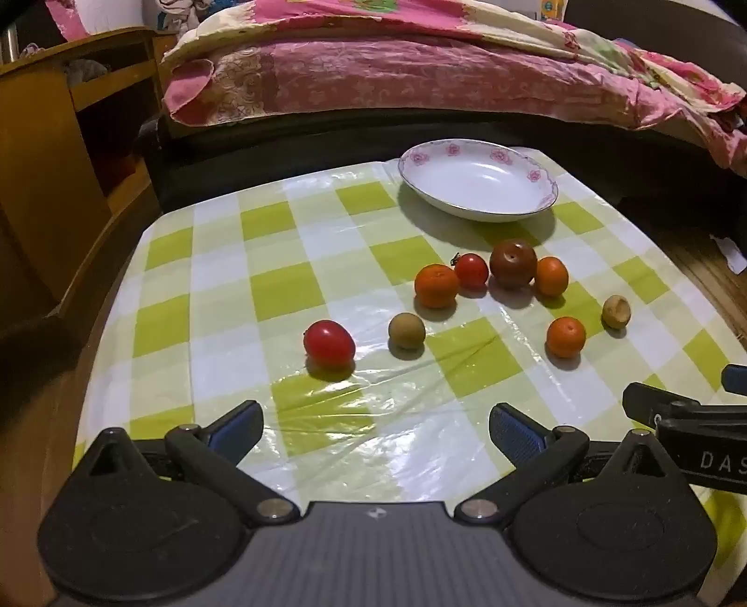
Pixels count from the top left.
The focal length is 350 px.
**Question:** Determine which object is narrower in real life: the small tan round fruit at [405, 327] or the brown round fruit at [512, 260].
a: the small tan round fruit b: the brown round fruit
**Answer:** a: the small tan round fruit

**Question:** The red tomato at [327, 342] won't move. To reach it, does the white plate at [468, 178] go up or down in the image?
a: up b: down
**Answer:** b: down

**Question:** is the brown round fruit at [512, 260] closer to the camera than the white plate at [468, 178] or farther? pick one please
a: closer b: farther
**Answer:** a: closer

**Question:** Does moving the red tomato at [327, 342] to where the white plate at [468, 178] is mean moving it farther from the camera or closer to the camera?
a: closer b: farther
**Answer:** b: farther

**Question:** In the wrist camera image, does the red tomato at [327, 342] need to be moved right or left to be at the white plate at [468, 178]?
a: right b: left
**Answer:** a: right

